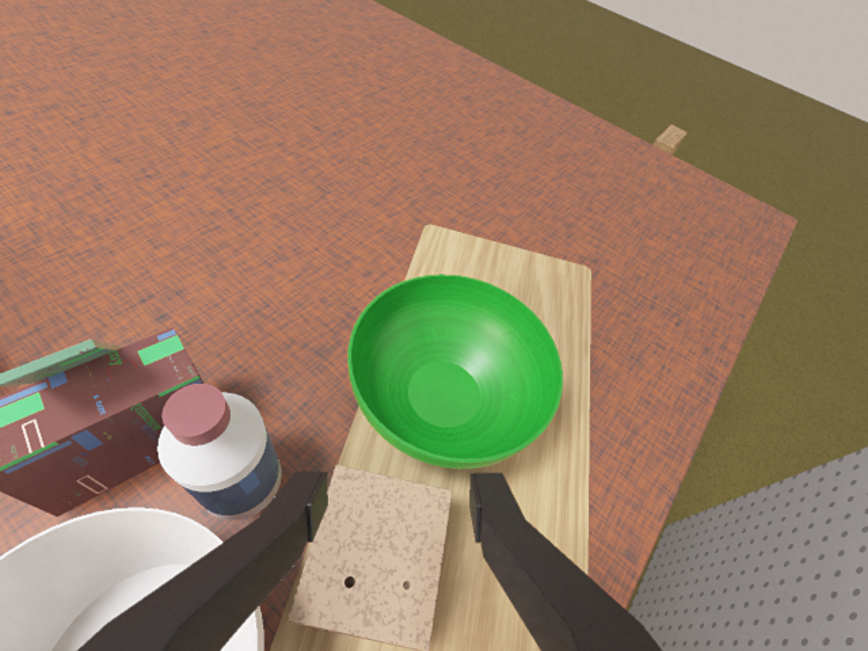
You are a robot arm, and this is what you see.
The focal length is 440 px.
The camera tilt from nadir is 37°.
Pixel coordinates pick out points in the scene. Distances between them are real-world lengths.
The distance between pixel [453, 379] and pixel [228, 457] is 20.6 centimeters.
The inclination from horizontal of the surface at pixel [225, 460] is 57°.
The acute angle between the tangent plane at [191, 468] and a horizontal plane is 57°.
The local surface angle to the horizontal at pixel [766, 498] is 90°.
